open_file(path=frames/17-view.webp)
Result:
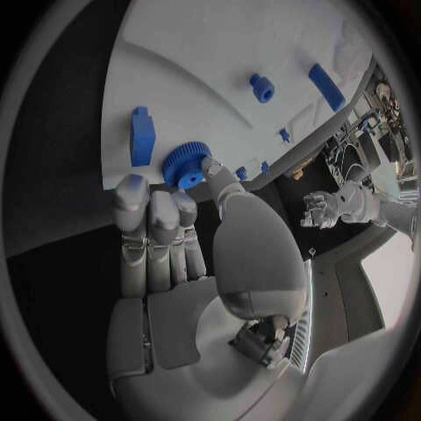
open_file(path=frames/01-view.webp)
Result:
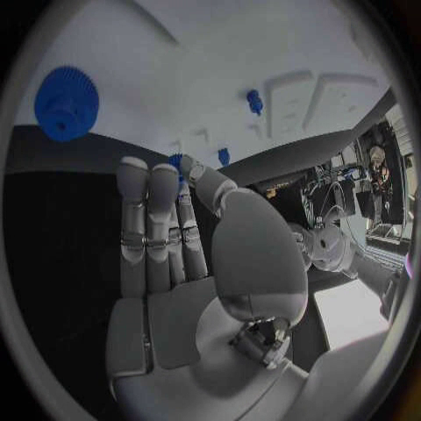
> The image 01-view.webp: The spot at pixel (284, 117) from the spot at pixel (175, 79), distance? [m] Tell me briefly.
~0.139 metres
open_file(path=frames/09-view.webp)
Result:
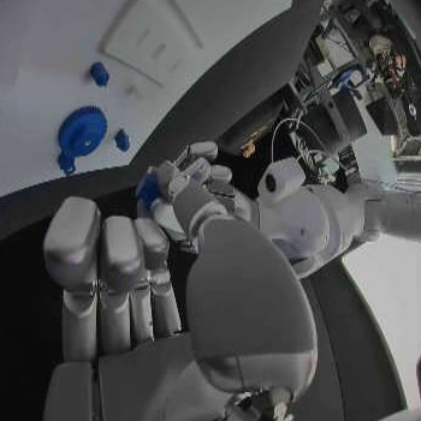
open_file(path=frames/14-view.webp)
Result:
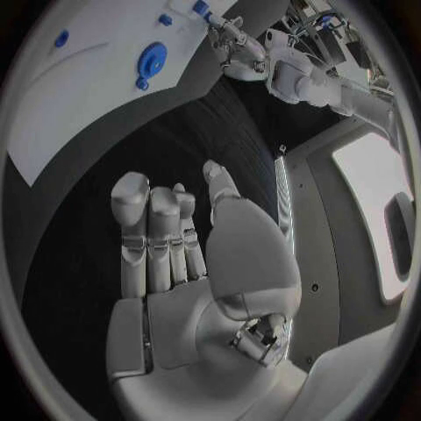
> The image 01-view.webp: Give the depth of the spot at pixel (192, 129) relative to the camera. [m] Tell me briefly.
Looks like 0.136 metres.
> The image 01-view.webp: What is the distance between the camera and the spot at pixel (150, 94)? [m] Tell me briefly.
About 0.076 metres from the camera.
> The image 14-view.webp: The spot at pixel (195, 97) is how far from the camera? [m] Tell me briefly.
Roughly 0.500 metres.
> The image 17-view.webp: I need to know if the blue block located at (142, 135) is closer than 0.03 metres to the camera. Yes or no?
no
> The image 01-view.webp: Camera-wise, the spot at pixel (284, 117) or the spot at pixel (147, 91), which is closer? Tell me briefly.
The closer one is the spot at pixel (147, 91).
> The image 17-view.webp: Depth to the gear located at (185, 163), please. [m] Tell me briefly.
0.117 metres, roughly.
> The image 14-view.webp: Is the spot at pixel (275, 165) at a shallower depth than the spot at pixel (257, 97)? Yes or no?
no
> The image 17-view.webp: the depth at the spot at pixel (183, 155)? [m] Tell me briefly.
Maybe 0.108 metres.
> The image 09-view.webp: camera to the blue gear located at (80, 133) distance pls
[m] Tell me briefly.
Its depth is about 0.132 metres.
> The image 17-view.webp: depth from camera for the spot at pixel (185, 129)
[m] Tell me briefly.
The spot at pixel (185, 129) sits about 0.094 metres away.
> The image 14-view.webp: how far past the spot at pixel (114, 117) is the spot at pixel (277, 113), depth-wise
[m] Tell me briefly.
by 1.813 metres
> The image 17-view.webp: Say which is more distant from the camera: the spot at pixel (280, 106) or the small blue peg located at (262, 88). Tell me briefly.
Probably the spot at pixel (280, 106).
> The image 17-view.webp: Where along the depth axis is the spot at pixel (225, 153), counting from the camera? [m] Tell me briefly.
I'd say 0.160 metres.
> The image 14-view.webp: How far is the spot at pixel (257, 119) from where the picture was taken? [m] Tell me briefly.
The depth is 2.326 metres.
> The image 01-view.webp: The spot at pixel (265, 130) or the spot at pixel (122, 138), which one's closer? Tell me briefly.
The spot at pixel (122, 138) is closest.
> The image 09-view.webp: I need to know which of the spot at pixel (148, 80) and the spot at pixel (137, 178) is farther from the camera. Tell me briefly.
That would be the spot at pixel (137, 178).
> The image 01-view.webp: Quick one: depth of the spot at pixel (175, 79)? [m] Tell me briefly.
Looks like 0.071 metres.
